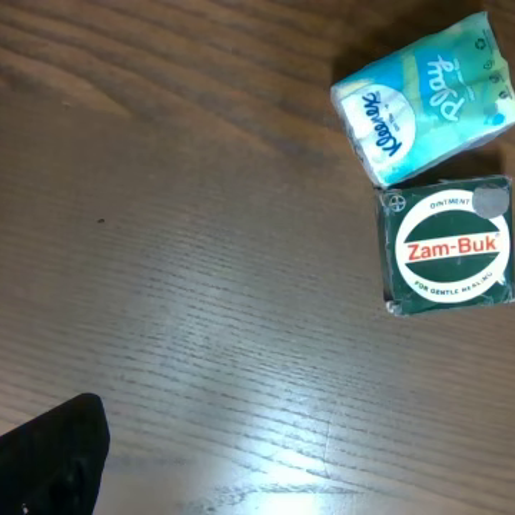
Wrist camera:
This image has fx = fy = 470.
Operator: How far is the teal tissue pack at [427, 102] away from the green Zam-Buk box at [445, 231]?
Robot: ~6.0 centimetres
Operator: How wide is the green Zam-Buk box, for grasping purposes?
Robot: ~6.4 centimetres
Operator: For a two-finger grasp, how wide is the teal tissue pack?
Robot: ~5.0 centimetres
